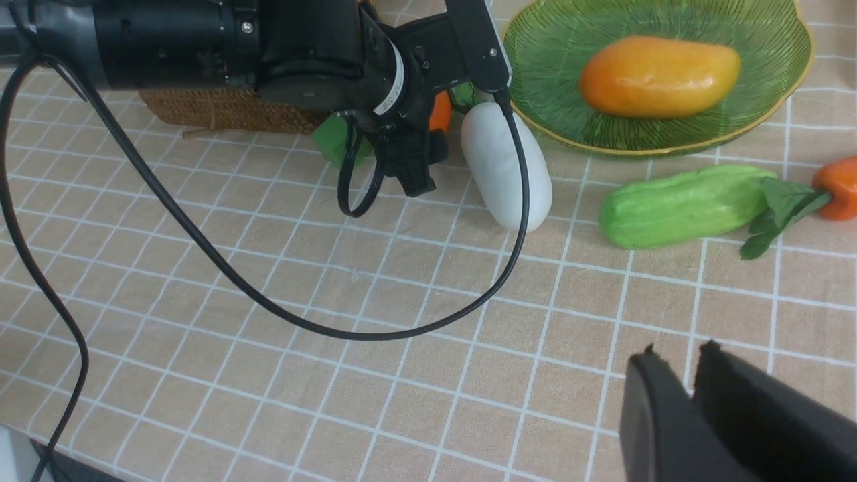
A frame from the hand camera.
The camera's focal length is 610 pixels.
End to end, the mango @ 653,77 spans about 4.5 inches.
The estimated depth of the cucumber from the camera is 16.4 inches.
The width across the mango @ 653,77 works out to 2.4 inches.
